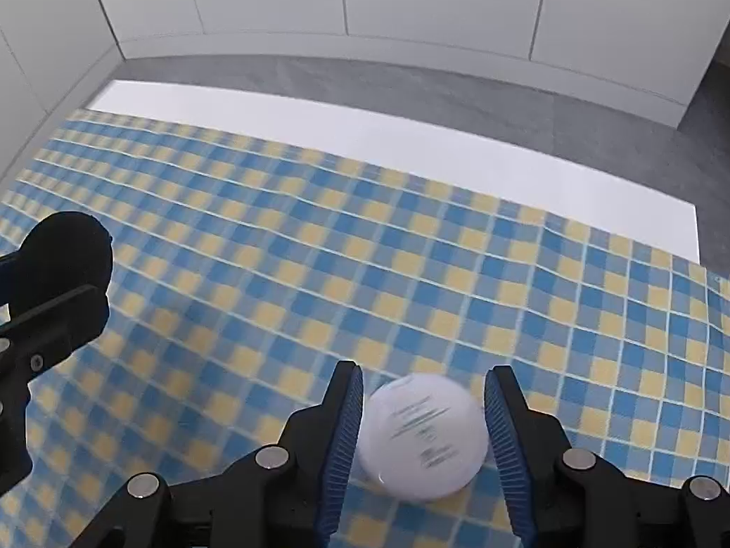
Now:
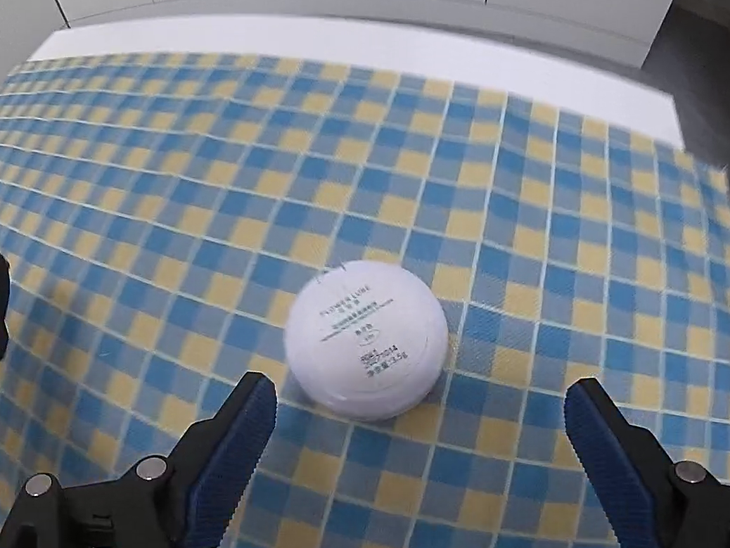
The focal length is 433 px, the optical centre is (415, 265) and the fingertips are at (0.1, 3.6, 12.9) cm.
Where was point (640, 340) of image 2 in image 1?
[635, 442]
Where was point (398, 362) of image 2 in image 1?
[449, 459]
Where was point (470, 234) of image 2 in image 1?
[503, 349]
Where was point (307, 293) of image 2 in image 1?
[381, 396]
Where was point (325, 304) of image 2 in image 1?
[397, 407]
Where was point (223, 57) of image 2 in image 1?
[288, 148]
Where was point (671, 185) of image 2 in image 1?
[682, 300]
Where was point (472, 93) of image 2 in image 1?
[514, 211]
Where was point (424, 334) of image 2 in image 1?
[472, 437]
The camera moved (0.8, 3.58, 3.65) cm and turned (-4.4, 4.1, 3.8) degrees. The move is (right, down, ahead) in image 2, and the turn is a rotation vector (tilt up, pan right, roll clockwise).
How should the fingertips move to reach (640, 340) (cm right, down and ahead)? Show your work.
Match in image 1: (635, 442)
Lens distortion: too large to triangulate
Depth by eye: about 16.1 cm
Right of the camera: about 9.4 cm
Down from the camera: about 3.1 cm
Offset = (right, down, depth) - fingertips = (9.4, 3.1, 16.1) - (0.1, 3.6, 12.9) = (9.3, -0.5, 3.2) cm
Between the fingers? no
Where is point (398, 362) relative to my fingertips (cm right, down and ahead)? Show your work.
Match in image 1: (449, 459)
Lens distortion: too large to triangulate
Depth by eye: about 13.5 cm
Right of the camera = (x - centre x) * depth / focal length = (398 - 415) * 13.5 / 433 = -0.5 cm
Down from the camera = (y - centre y) * depth / focal length = (362 - 265) * 13.5 / 433 = 3.0 cm
Offset = (right, down, depth) - fingertips = (-0.5, 3.0, 13.5) - (0.1, 3.6, 12.9) = (-0.6, -0.6, 0.6) cm
Between the fingers? maybe
